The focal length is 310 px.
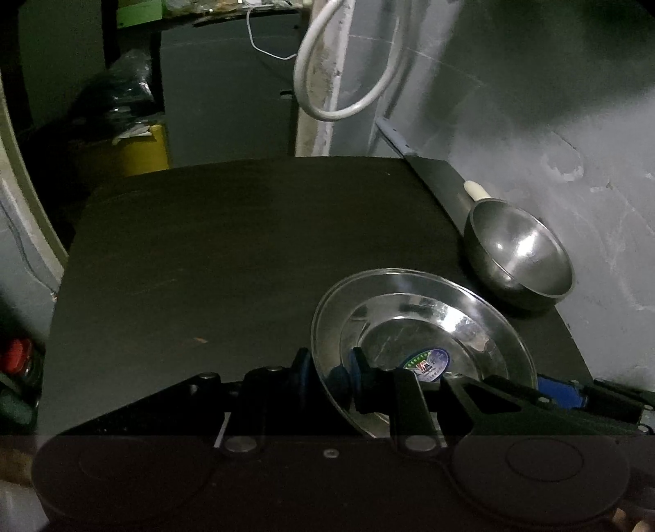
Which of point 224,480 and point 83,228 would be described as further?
point 83,228

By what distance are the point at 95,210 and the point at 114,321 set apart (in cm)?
15.4

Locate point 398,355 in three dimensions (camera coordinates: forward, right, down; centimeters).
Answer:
(18.6, 4.2, 4.7)

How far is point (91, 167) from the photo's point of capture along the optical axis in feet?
3.573

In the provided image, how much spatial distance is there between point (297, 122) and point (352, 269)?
512mm

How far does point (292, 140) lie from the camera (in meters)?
0.685

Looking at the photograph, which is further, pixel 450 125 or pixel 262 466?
pixel 450 125

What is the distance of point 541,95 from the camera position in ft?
0.743

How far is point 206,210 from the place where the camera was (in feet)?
0.901

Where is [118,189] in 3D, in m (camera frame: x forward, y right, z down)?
(0.279, -0.246, -0.105)

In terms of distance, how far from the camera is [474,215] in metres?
0.259

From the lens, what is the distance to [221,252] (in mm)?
246

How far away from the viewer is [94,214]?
251 mm

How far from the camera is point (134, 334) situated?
7.38 inches

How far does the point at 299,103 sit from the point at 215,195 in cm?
23.5

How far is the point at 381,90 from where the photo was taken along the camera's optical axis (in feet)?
1.476

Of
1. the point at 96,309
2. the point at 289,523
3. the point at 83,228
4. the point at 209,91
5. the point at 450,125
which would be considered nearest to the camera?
the point at 289,523

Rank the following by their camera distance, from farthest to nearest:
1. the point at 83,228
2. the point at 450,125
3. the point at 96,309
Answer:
1. the point at 450,125
2. the point at 83,228
3. the point at 96,309

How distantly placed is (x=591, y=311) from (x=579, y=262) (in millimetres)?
51

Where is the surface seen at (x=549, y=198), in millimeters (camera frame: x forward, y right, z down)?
(258, 233, -87)

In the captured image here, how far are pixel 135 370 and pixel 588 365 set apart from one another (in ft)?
1.334

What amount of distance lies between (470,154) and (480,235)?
0.158 m
